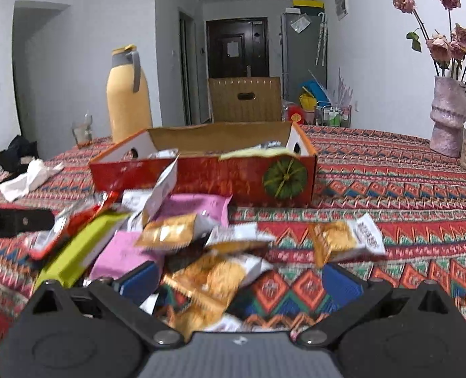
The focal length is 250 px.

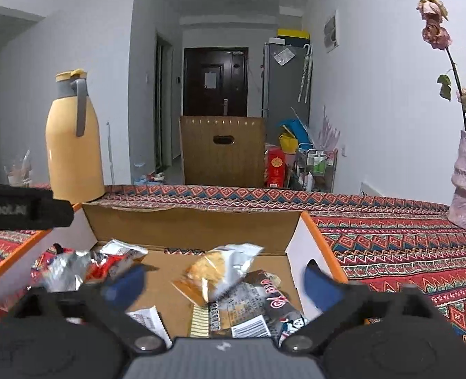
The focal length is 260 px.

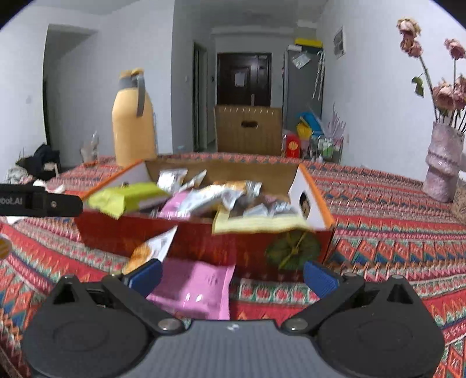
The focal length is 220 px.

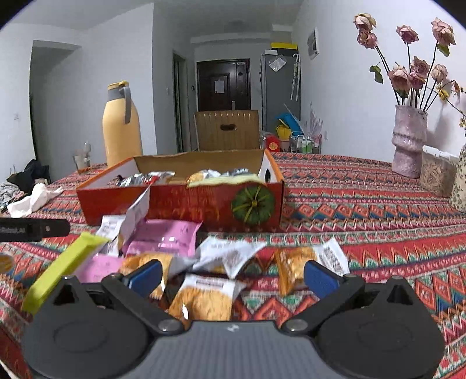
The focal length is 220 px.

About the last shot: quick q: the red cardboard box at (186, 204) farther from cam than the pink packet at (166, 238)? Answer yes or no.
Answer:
Yes.
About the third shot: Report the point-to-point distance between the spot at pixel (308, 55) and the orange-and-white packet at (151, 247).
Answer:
3192 mm.
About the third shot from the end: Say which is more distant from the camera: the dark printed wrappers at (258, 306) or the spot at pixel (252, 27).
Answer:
The spot at pixel (252, 27).
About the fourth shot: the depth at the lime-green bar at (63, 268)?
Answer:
182 mm.
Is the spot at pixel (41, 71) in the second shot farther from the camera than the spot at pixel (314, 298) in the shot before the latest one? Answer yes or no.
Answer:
Yes.
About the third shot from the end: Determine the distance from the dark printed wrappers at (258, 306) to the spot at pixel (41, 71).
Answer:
3604 mm.
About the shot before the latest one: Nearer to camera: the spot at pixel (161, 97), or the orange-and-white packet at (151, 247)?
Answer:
The orange-and-white packet at (151, 247).
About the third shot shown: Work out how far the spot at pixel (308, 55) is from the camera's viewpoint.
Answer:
2280 mm.
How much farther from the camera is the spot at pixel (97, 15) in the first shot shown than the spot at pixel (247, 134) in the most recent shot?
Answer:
1021 mm.
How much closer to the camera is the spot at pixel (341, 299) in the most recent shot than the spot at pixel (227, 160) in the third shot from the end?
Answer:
1082 mm.
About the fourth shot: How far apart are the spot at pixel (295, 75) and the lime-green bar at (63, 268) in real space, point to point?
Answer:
3277 mm.
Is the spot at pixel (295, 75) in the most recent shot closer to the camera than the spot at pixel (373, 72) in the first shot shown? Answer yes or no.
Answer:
No.
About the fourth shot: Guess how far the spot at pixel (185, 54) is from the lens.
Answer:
3328 mm.
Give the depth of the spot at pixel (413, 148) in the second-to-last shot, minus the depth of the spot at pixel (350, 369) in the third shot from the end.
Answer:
694 mm.
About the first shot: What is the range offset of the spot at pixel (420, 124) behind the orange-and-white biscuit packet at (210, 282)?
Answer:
686 mm.
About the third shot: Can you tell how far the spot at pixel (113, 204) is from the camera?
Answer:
221 mm.
